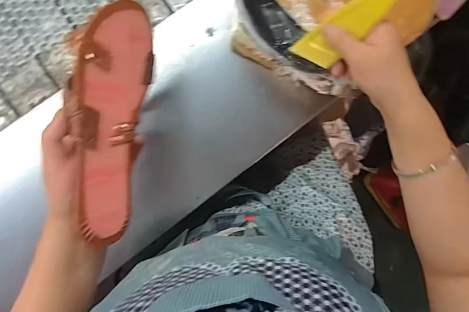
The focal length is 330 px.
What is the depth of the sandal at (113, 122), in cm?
34.7
